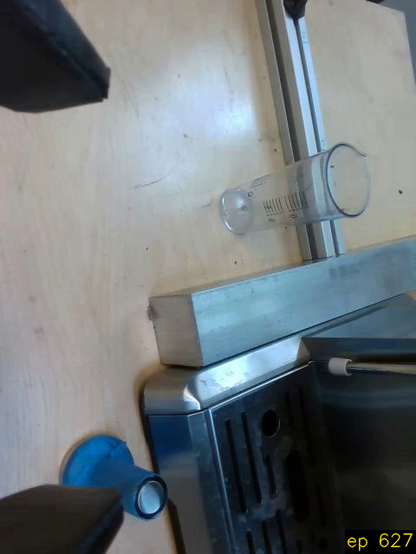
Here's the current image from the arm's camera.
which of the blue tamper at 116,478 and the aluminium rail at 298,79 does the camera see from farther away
The aluminium rail
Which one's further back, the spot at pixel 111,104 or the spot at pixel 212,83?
The spot at pixel 212,83
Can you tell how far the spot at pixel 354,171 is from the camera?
15.5 inches
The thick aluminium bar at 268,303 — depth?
15.9 inches
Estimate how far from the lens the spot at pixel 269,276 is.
16.0 inches
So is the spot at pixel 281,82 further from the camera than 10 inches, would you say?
Yep
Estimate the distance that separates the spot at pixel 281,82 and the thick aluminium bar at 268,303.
8.9 inches
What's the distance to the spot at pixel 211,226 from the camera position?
17.4 inches
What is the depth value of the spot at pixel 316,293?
17.4 inches
